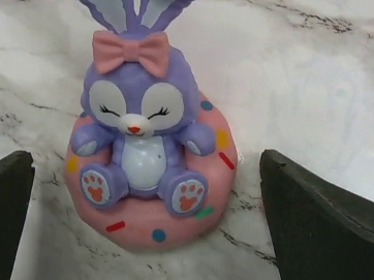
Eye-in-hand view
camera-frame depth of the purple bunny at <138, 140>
12.7 cm
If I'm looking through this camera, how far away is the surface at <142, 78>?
11.3 cm
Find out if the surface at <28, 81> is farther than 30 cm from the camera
no
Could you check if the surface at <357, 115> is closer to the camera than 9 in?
yes
